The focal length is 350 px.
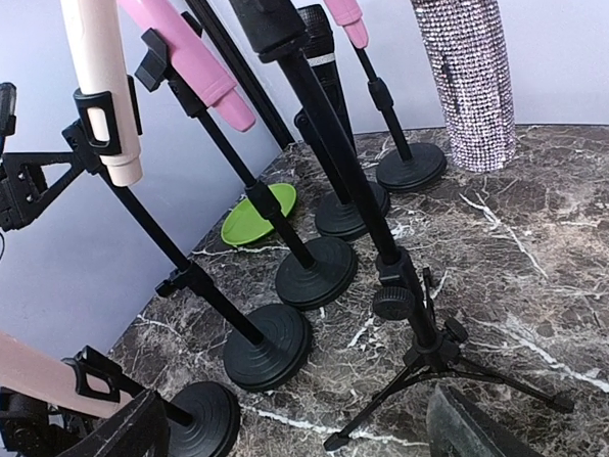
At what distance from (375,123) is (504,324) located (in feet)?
1.62

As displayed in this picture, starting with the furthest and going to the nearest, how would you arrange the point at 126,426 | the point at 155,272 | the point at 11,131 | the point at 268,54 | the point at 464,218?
the point at 155,272
the point at 464,218
the point at 11,131
the point at 268,54
the point at 126,426

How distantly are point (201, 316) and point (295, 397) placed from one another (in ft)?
0.74

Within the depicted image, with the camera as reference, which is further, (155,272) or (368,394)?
(155,272)

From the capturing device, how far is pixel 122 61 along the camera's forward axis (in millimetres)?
185

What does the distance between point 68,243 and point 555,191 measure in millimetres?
739

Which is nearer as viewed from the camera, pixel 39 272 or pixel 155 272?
pixel 39 272

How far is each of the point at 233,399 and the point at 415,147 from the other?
1.397 ft

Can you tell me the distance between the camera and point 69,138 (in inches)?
8.57

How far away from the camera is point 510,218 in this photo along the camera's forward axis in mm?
348

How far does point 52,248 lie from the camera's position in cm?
50.3

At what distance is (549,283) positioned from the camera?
10.63 inches

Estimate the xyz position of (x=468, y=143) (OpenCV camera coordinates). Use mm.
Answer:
(80, -41, 154)

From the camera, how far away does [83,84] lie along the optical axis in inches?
6.98

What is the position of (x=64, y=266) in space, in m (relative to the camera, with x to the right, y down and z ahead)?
(-0.426, 0.066, 0.520)

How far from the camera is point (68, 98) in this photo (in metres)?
0.50

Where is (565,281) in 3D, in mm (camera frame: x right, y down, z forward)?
(243, 48, 261)

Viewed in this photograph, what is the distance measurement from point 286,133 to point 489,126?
731 mm

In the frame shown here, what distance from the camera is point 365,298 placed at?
375mm

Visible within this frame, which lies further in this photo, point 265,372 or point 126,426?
point 265,372

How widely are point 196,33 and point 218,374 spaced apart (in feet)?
1.20

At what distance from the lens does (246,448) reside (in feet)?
0.97

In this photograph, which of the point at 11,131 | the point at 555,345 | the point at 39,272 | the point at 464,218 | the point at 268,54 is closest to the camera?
the point at 268,54
